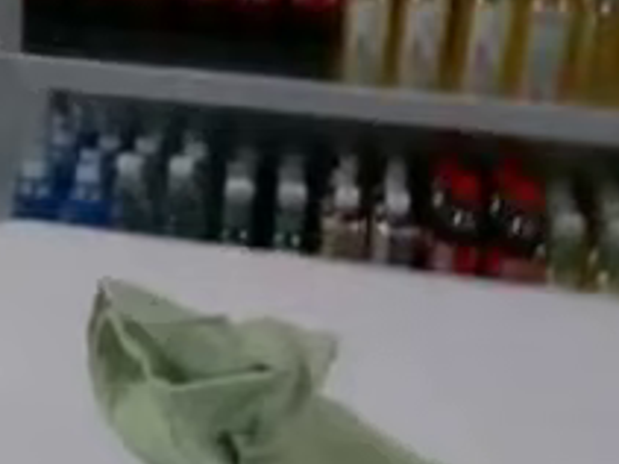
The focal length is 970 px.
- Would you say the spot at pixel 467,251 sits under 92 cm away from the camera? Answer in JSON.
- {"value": false}
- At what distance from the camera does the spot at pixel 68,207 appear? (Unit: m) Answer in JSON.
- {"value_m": 1.346}
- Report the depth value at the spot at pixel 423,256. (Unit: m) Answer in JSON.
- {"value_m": 1.345}
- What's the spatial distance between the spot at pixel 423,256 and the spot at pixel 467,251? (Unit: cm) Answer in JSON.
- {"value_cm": 6.3}
